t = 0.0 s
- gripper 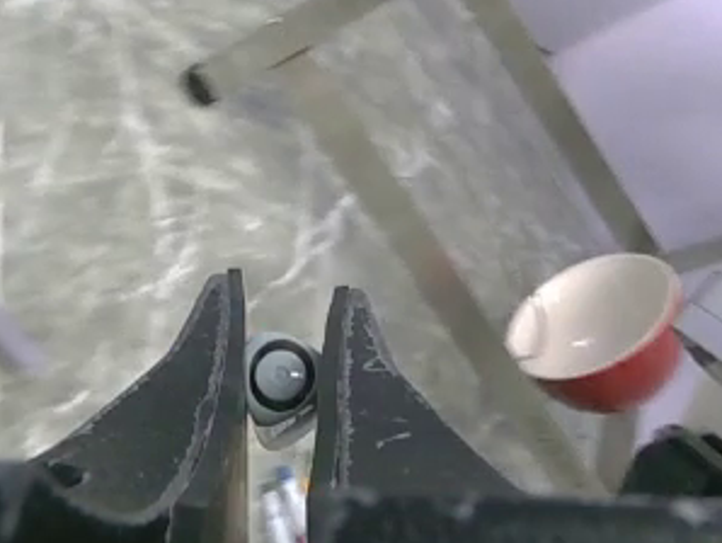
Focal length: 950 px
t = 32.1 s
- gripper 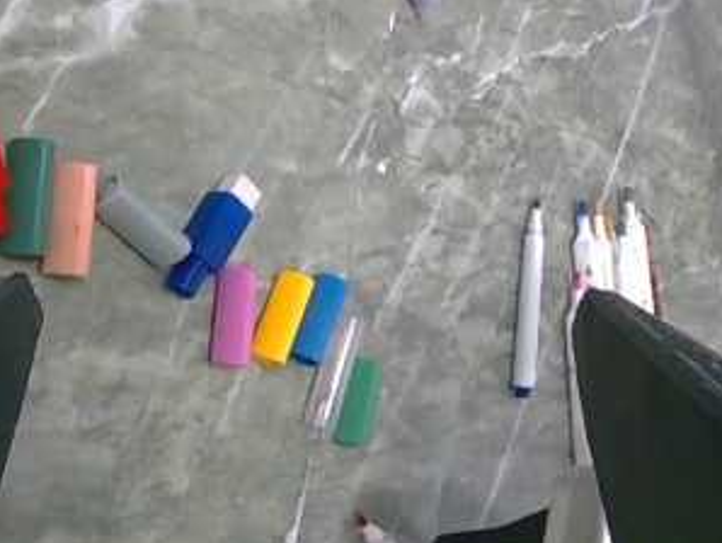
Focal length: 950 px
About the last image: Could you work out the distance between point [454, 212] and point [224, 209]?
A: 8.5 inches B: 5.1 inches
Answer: B: 5.1 inches
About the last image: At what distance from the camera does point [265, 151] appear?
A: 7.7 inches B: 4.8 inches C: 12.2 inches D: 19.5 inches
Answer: C: 12.2 inches
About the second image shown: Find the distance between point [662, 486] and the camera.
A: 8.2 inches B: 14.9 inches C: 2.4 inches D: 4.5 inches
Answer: D: 4.5 inches
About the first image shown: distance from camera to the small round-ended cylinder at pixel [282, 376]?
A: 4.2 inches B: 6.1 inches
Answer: A: 4.2 inches
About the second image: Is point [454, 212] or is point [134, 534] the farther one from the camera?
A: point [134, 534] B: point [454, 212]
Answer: B: point [454, 212]
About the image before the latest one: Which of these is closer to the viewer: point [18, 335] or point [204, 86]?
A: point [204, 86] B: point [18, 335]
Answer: B: point [18, 335]
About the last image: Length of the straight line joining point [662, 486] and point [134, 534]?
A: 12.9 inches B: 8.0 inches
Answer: B: 8.0 inches
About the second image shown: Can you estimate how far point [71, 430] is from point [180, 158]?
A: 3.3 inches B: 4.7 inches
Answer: A: 3.3 inches
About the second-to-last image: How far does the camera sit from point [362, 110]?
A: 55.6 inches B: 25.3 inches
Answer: B: 25.3 inches
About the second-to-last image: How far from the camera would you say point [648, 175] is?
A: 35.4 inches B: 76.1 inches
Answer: A: 35.4 inches
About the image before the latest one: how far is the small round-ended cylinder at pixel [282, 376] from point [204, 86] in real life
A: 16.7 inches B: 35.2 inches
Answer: A: 16.7 inches
